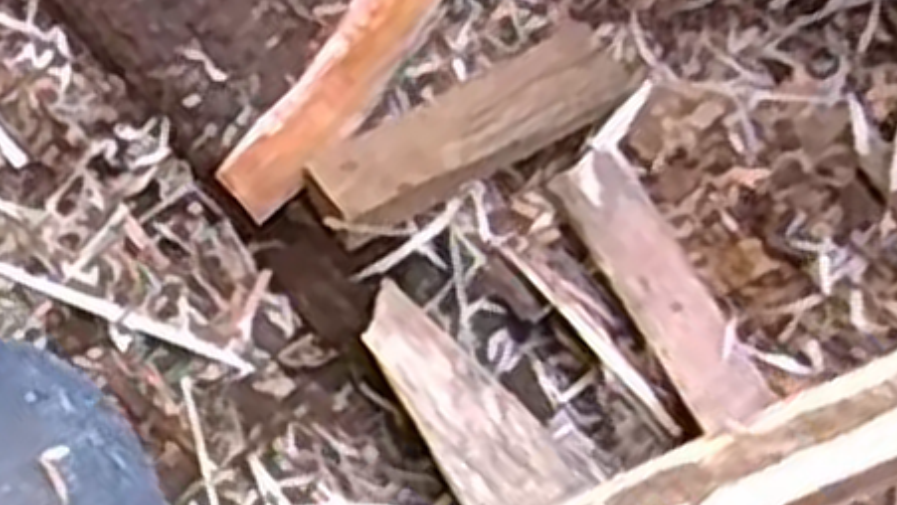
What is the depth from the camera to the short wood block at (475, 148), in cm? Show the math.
Edges: (318, 214), (625, 51)
True size across the line of sight ~ 22.9 cm
Apparent size = sqrt((625 - 318)**2 + (214 - 51)**2) = 348 px
Focal length ~ 1600 px
Depth = focal length * true size / apparent size = 1600 * 22.9 / 348 = 105.3 cm
